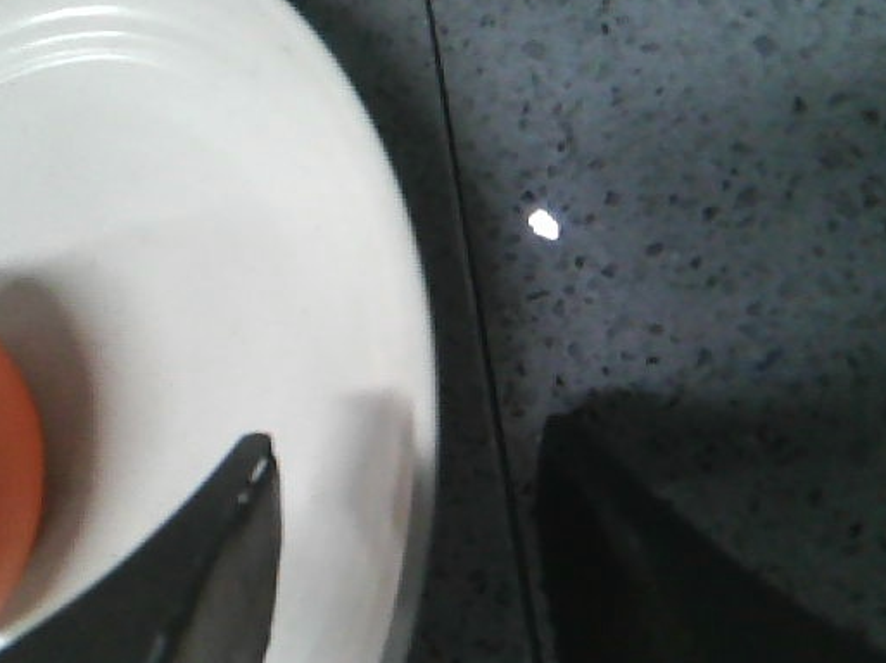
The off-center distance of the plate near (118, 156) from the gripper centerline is 6.2 cm to the left.
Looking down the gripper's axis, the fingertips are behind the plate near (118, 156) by 7.4 cm.
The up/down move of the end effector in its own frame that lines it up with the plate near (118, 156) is 2.8 cm up.
